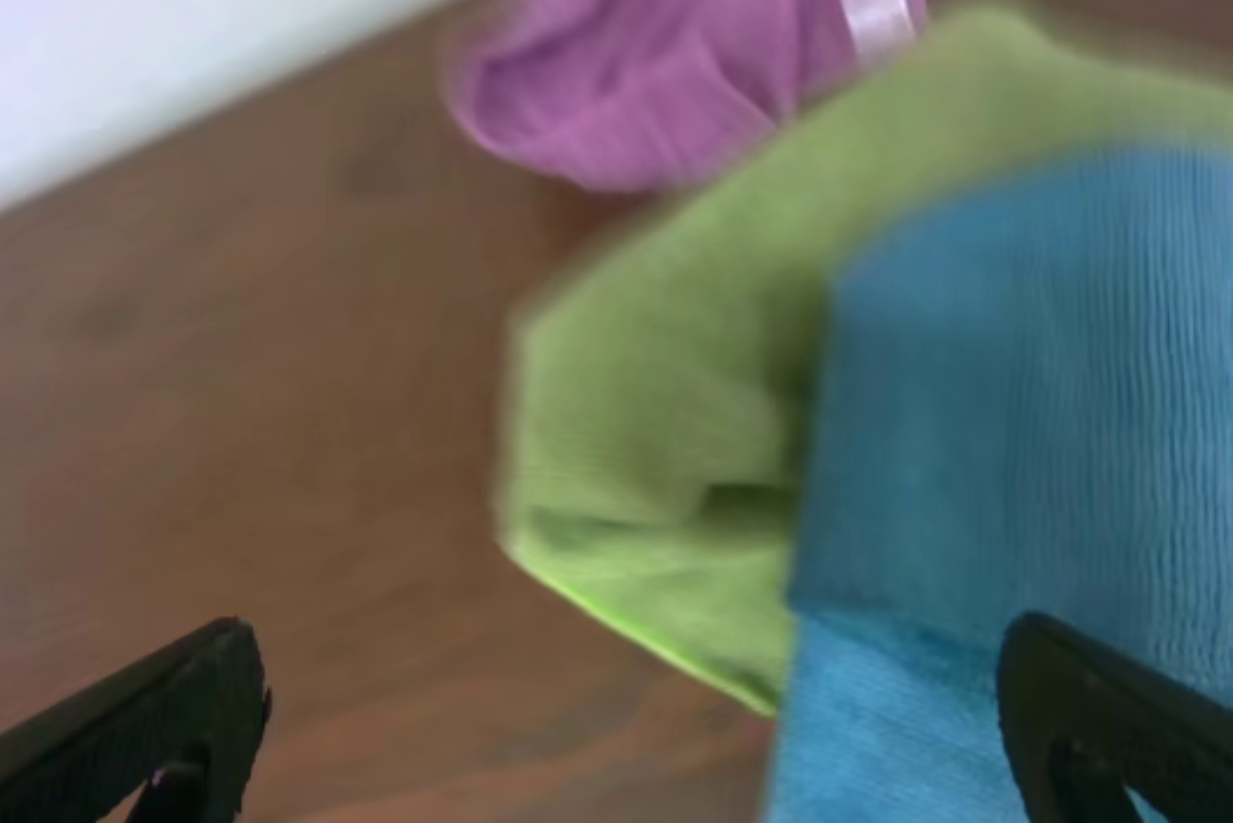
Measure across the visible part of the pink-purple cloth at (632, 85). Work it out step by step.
True size: about 13.0 cm
Edges: (453, 85), (830, 85)
Apparent size = 830 - 453 = 377 px
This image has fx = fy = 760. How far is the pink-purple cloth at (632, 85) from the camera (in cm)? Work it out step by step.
Depth = focal length * true size / apparent size = 760 * 13.0 / 377 = 26.2 cm
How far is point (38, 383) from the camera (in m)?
0.335
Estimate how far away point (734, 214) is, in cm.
22.6
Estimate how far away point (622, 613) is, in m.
0.220
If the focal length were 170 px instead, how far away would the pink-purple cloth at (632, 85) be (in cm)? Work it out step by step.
Depth = focal length * true size / apparent size = 170 * 13.0 / 377 = 5.9 cm
